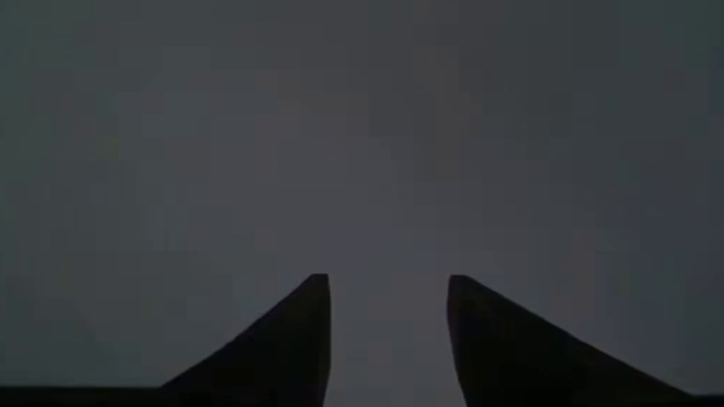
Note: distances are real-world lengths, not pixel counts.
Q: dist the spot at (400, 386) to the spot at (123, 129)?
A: 7.2 in
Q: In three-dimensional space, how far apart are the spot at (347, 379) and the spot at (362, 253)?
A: 3.0 in
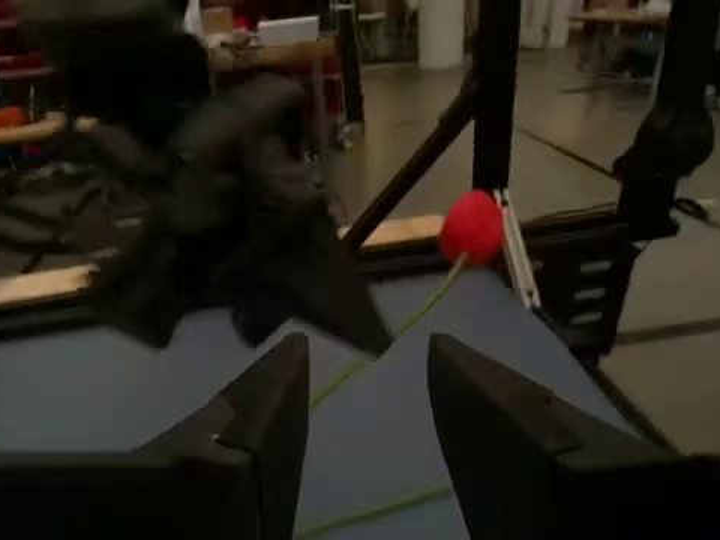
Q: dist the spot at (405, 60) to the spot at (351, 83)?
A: 76.8 in
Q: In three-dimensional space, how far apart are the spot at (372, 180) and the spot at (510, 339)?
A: 113.1 in
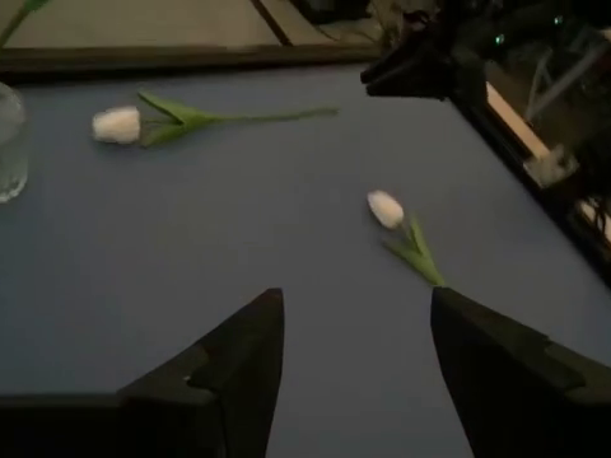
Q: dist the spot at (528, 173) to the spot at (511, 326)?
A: 28.4 in
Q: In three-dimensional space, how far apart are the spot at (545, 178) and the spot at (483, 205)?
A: 7.0 in
